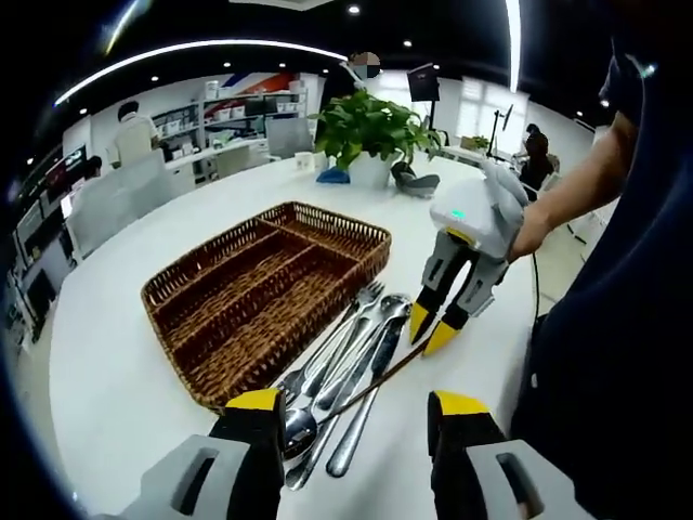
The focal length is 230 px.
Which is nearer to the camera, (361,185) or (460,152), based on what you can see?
(361,185)

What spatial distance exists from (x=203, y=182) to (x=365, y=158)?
11.571ft

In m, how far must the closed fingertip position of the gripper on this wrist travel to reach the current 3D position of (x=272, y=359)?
0.112

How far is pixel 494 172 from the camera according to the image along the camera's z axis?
0.134m

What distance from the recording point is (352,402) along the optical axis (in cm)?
20.5

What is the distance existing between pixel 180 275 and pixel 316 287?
23.5 cm

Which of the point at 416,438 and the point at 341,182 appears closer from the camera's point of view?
the point at 416,438

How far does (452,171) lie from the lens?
110.1cm

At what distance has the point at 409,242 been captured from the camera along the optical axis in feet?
1.463

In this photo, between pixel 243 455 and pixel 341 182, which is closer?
pixel 243 455

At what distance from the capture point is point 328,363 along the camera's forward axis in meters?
0.237

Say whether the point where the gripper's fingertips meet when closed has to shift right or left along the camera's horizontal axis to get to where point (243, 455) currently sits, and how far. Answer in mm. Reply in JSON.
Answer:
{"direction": "left", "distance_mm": 34}

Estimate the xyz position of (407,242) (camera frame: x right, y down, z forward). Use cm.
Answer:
(9.7, -7.7, 44.5)

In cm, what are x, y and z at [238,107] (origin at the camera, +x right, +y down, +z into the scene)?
(-208.0, -298.8, 267.8)

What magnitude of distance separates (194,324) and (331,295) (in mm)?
195

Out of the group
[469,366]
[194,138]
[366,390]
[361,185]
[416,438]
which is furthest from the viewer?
[194,138]

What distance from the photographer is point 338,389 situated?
0.215 m

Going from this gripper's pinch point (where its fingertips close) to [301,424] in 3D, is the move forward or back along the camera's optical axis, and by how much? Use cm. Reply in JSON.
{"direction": "forward", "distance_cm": 4.4}

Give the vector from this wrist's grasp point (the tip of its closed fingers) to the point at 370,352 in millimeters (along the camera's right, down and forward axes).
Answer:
(16, 31, 128)

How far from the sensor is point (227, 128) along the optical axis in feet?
9.272

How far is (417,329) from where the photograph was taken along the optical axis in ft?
0.811

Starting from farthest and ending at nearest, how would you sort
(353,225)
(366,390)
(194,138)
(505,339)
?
(194,138), (353,225), (505,339), (366,390)

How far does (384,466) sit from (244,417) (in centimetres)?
15.6

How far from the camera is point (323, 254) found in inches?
13.12

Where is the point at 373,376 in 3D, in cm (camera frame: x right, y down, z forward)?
(1.5, 10.2, 23.0)

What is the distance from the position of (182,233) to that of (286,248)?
33.4 cm

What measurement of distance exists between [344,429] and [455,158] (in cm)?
326.8
